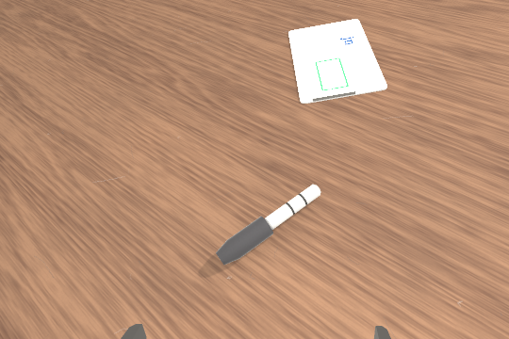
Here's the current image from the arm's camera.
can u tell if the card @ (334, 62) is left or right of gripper Right
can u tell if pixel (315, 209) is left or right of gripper Right
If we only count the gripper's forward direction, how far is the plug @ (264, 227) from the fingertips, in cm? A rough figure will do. About 5 centimetres
